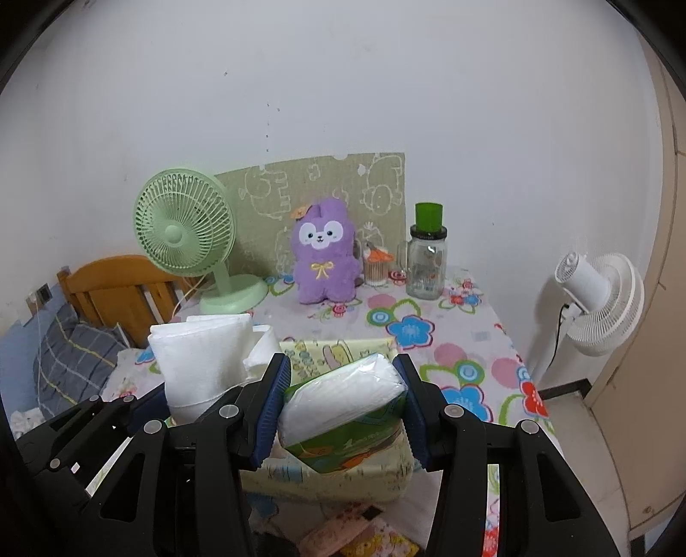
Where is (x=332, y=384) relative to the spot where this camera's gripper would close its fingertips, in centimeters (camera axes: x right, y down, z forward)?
(-0.4, -0.2, -3.3)

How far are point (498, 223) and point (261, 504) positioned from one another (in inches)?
27.94

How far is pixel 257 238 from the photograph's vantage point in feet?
2.06

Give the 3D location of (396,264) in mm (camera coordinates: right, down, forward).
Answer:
(133, -70, 618)

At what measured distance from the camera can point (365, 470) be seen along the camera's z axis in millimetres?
160

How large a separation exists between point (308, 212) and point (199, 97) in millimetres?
419

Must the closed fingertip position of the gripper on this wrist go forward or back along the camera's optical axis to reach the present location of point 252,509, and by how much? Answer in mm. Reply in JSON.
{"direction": "forward", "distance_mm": 69}

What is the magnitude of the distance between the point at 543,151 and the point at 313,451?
74.3 cm

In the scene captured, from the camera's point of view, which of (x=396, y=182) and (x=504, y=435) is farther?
(x=396, y=182)

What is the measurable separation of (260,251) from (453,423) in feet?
2.10

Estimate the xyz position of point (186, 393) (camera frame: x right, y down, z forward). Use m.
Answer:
(-0.077, 0.050, 0.109)

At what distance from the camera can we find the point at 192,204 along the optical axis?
36.9 cm

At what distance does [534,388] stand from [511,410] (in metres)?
0.06

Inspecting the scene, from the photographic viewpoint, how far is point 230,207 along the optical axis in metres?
0.40

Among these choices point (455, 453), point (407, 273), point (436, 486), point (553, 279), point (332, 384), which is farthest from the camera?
point (553, 279)

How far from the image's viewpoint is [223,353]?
11.8 cm

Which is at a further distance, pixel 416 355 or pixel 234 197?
pixel 234 197

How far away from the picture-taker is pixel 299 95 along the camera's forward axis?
1.461ft

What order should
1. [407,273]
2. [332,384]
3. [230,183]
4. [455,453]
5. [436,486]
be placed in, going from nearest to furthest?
[455,453] < [332,384] < [436,486] < [407,273] < [230,183]

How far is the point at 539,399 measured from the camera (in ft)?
0.89

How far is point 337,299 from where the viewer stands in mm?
528

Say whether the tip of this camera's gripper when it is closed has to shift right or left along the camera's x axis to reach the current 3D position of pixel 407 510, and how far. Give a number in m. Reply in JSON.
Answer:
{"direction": "right", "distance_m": 0.065}

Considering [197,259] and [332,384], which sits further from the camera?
[197,259]

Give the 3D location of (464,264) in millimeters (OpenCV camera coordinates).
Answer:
(314, -74, 615)

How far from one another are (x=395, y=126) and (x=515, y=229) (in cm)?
38.7

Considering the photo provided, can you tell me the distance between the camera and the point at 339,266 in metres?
0.51

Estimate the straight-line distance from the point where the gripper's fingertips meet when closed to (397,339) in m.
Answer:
0.31
